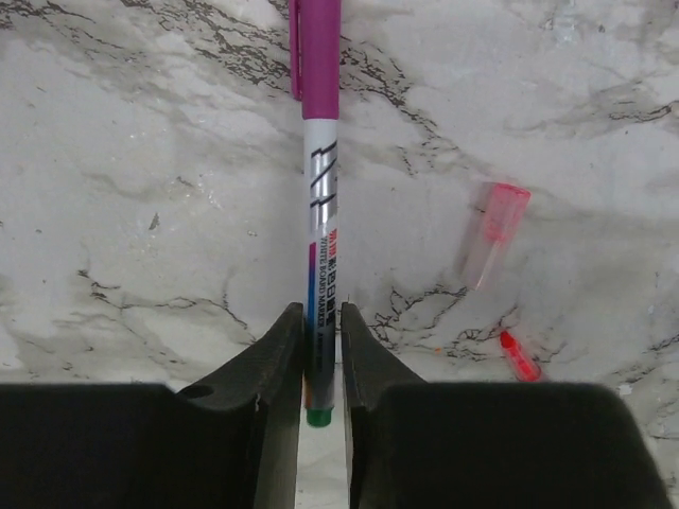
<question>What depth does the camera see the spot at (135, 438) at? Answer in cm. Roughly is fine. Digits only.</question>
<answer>3</answer>
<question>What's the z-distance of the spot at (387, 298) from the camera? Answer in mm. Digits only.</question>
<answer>166</answer>
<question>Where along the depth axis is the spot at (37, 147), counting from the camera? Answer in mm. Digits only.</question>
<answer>137</answer>
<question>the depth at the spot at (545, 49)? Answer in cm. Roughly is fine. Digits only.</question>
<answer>13</answer>
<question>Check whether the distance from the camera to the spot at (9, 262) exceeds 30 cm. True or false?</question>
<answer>False.</answer>
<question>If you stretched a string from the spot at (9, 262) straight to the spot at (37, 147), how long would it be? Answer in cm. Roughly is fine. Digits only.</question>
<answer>5</answer>
